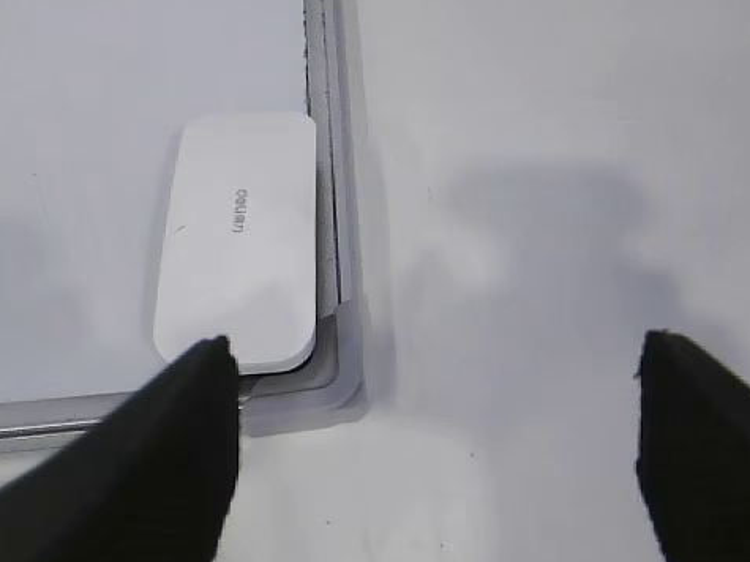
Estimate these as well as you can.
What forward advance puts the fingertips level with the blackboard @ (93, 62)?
33.1 centimetres
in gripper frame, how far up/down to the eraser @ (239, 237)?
6.8 centimetres down
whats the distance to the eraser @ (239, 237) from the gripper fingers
22.2 centimetres
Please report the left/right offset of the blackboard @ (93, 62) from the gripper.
18.2 centimetres left
